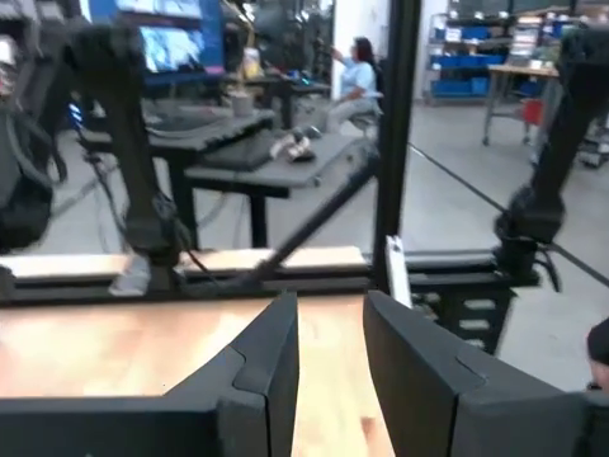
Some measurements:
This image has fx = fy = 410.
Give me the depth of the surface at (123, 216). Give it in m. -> about 0.597 meters
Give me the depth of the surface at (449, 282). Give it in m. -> about 0.694 meters
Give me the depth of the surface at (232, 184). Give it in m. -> about 1.077 meters
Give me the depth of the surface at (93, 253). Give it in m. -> about 2.620 meters
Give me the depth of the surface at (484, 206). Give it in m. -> about 3.342 meters
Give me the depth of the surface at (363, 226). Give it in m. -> about 2.873 meters
